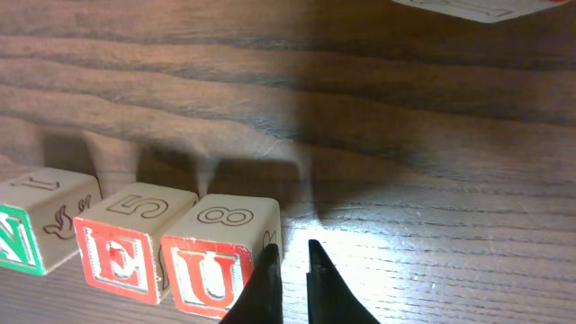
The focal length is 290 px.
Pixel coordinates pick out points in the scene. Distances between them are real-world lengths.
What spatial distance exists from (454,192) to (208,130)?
0.282 feet

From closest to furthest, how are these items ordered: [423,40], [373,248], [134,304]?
[423,40]
[373,248]
[134,304]

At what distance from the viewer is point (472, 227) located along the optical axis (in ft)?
0.310

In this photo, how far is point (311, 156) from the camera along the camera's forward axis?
100 millimetres

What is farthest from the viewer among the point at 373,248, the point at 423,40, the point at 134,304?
the point at 134,304

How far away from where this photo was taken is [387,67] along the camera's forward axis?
0.281ft

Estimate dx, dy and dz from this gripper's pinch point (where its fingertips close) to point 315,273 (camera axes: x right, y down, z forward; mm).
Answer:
(8, -7, -22)

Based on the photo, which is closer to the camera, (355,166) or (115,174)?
(355,166)

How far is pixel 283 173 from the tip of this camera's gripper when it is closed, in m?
0.032

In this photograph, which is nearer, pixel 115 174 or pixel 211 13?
pixel 211 13

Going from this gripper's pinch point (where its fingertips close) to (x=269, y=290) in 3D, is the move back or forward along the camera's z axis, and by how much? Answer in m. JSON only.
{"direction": "back", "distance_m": 0.029}

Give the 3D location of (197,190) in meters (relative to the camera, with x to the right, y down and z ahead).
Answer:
(-0.035, 0.012, 0.116)

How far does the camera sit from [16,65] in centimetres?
11.9

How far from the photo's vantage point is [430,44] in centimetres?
8.1

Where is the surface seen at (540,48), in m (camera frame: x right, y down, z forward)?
(0.066, -0.029, 0.075)

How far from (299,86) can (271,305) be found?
6.3 centimetres

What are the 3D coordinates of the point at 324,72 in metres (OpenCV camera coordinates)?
(0.012, -0.027, 0.090)

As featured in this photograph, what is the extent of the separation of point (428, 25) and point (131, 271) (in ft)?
0.388

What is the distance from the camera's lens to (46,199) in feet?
0.354

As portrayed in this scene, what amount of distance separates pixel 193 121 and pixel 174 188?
0.100ft

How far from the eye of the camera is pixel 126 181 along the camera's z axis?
124mm

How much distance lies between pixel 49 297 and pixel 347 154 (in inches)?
7.47

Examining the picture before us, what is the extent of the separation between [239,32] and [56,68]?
0.260ft

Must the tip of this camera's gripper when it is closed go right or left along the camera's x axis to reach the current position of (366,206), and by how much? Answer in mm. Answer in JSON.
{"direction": "right", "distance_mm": 28}

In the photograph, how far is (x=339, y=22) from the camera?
0.278 ft

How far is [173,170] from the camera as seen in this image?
0.116 metres

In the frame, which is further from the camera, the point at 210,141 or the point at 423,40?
the point at 210,141
